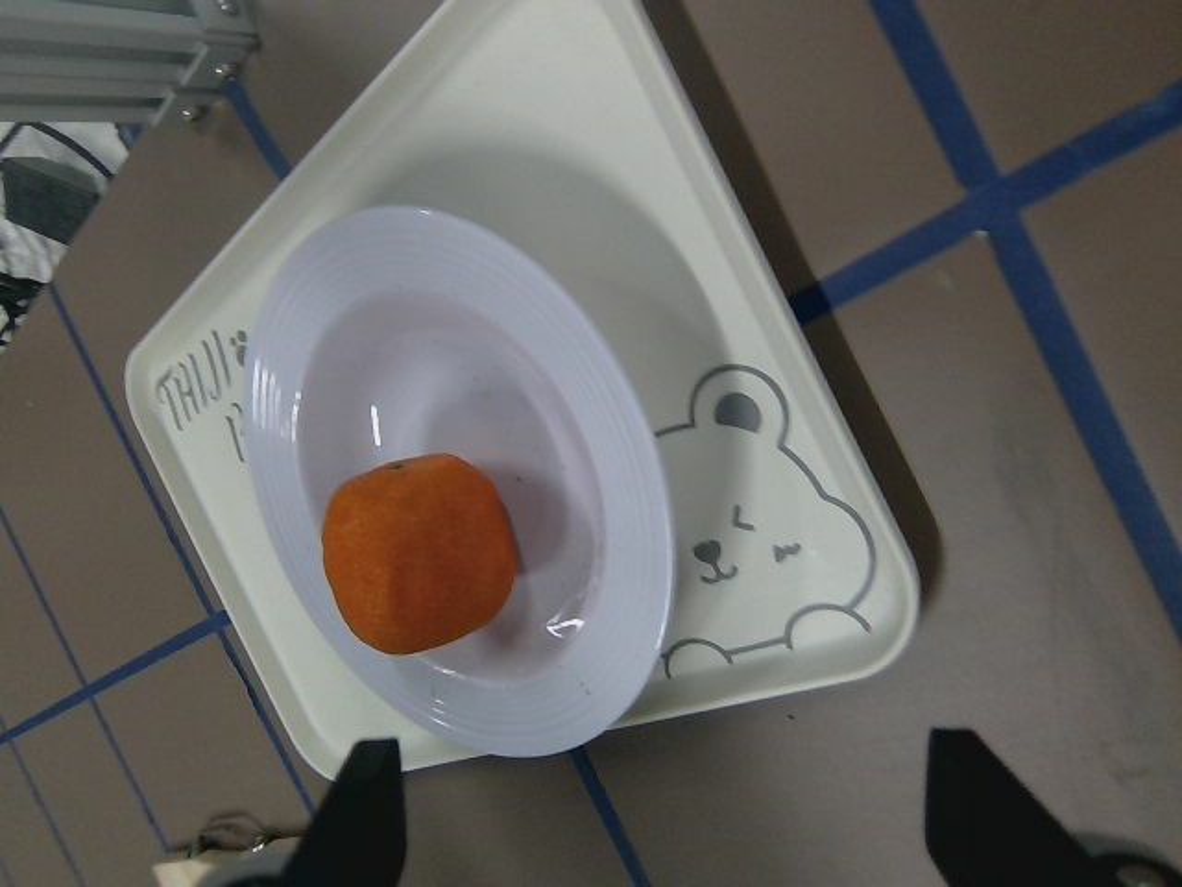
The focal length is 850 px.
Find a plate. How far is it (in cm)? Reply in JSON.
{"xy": [412, 337], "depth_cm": 32.6}
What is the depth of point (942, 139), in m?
0.241
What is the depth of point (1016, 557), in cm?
25.7
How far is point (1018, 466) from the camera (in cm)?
25.1
